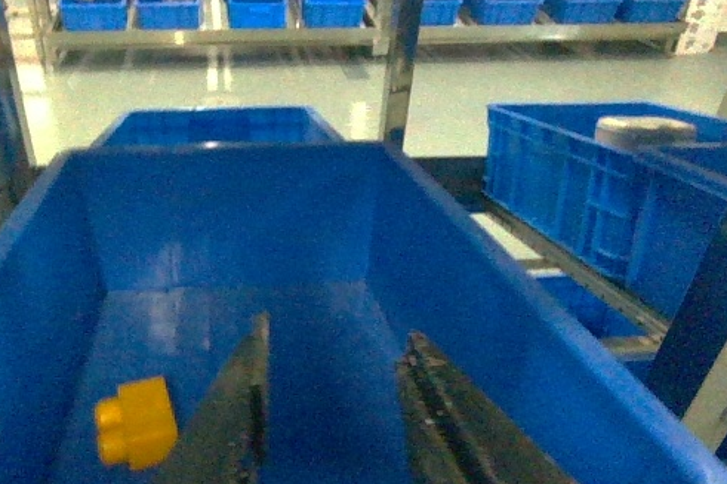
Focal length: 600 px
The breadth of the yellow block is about 5.8 cm.
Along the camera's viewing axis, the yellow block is 44.3 cm out.
